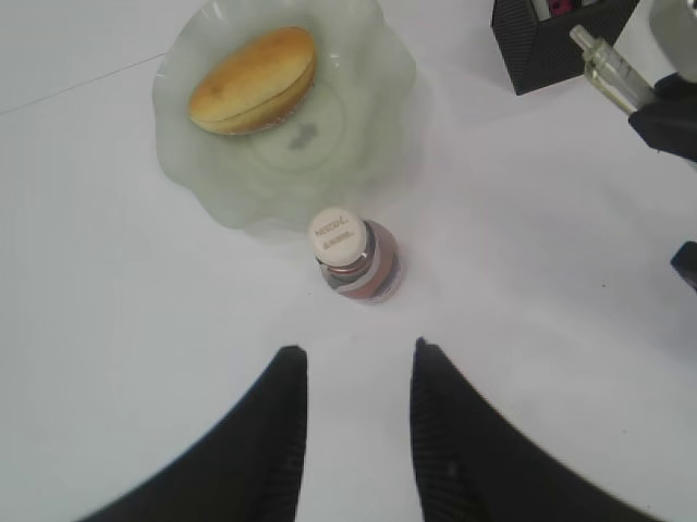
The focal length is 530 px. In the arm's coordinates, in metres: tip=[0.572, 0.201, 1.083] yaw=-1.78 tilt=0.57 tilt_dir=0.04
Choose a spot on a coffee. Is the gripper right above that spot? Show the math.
Coffee: at (356, 258)
Going straight down, the gripper lands at: (415, 352)
Offset right in the image ~ -0.026 m
Offset up in the image ~ 0.055 m
Image right, in the arm's axes = (cos(yaw), sin(yaw)) = (cos(-1.78), sin(-1.78)) = (-0.208, -0.978)
Image up, in the arm's axes = (-sin(yaw), cos(yaw)) = (0.978, -0.208)
Move = offset right * image right + offset up * image up = -0.026 * (-0.208, -0.978) + 0.055 * (0.978, -0.208) = (0.059, 0.014) m
Goal = tip + move = (0.572, 0.201) + (0.059, 0.014) = (0.631, 0.215) m
Distance to move = sqrt(0.059**2 + 0.014**2) = 0.061 m
Lined up (within 0.02 m)? 0.061 >= 0.02, so no
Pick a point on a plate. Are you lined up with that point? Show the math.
Plate: at (219, 163)
Going straight down, the gripper lands at: (415, 352)
Offset right in the image ~ -0.168 m
Offset up in the image ~ 0.160 m
Image right, in the arm's axes = (cos(yaw), sin(yaw)) = (cos(-1.78), sin(-1.78)) = (-0.208, -0.978)
Image up, in the arm's axes = (-sin(yaw), cos(yaw)) = (0.978, -0.208)
Move = offset right * image right + offset up * image up = -0.168 * (-0.208, -0.978) + 0.160 * (0.978, -0.208) = (0.191, 0.131) m
Goal = tip + move = (0.572, 0.201) + (0.191, 0.131) = (0.763, 0.332) m
Distance to move = sqrt(0.191**2 + 0.131**2) = 0.232 m
Lined up (within 0.02 m)? 0.232 >= 0.02, so no
